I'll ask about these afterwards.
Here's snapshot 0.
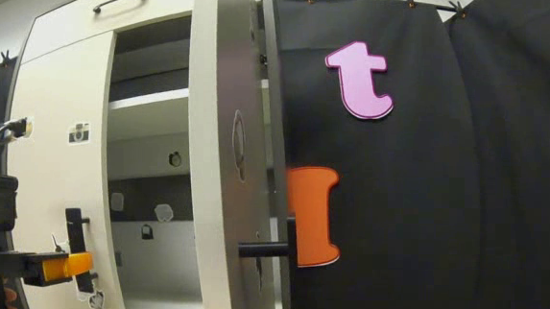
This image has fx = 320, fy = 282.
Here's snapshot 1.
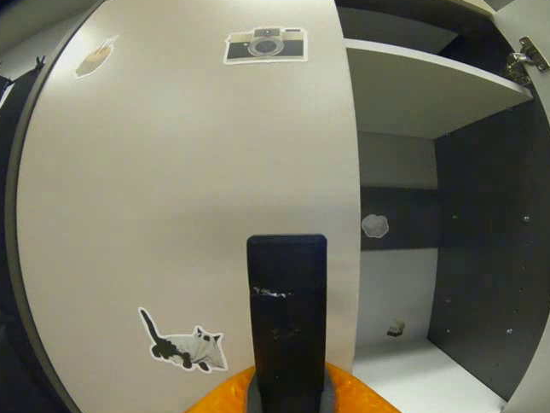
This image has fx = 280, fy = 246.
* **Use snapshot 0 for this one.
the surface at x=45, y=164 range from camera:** 39 centimetres
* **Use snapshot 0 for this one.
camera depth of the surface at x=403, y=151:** 81 centimetres
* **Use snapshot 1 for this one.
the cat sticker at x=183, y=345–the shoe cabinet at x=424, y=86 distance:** 34 centimetres
